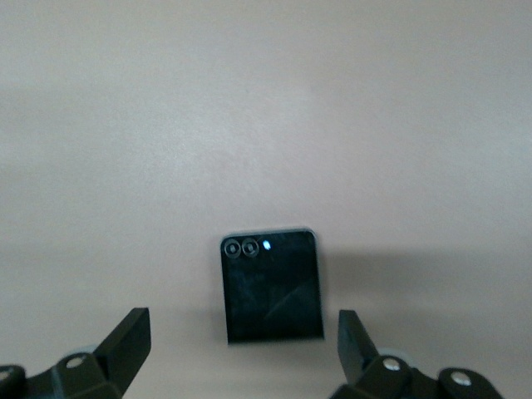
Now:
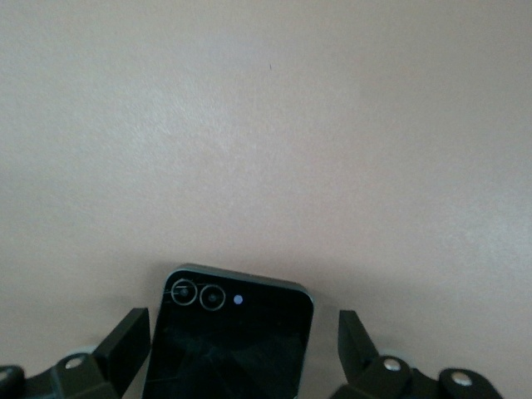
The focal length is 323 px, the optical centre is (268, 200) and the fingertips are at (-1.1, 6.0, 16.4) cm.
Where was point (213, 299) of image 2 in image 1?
[251, 249]
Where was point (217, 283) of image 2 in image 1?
[251, 238]
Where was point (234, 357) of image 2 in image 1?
[272, 295]
